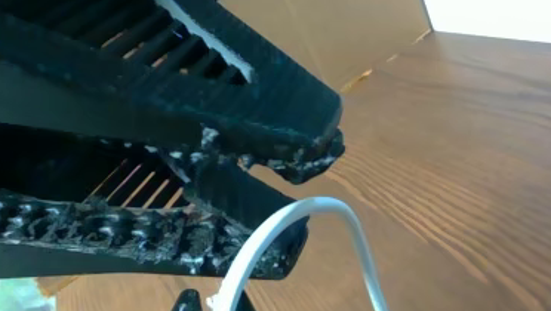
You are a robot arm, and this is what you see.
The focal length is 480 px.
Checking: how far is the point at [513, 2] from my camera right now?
about 72.7 centimeters
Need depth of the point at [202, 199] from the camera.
about 10.0 centimeters
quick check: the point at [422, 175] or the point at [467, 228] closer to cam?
the point at [467, 228]
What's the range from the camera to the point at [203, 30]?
about 8.0 centimeters
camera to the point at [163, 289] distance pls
about 64.2 centimeters
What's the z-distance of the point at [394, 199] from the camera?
about 59.3 centimeters
